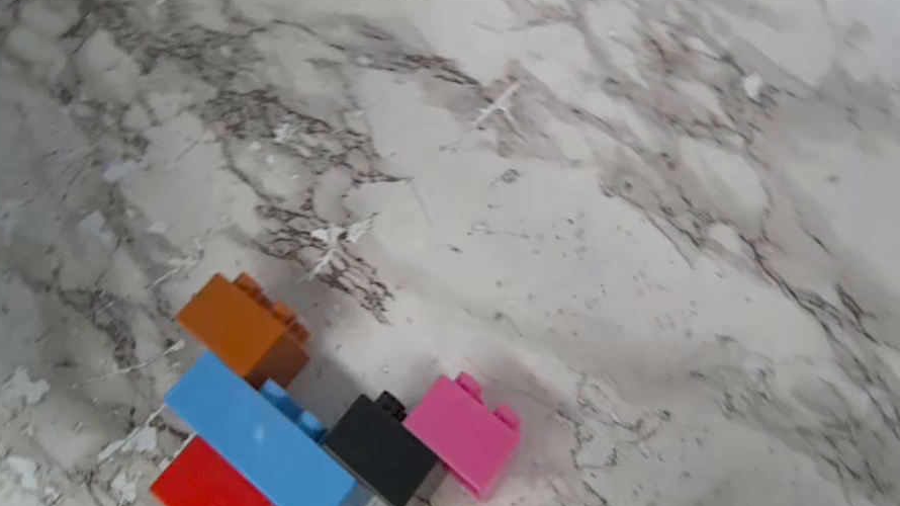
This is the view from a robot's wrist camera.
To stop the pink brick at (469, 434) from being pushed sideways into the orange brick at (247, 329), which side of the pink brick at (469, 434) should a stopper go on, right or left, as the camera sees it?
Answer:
left
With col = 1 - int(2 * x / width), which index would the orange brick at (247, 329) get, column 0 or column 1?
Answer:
column 1
